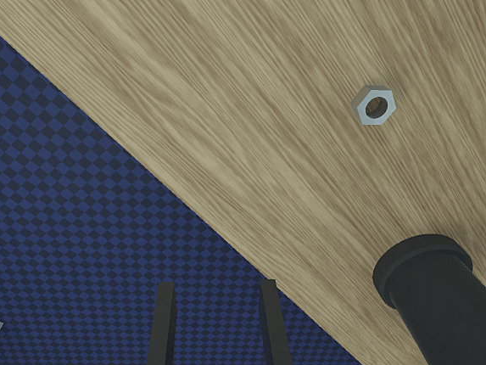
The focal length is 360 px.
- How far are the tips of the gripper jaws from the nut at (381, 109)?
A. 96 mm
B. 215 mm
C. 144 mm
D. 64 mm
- B
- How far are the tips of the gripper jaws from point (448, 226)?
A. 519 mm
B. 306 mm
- B
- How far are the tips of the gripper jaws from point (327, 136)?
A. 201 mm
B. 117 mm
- A
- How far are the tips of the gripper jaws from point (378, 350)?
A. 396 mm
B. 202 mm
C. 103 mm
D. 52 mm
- A
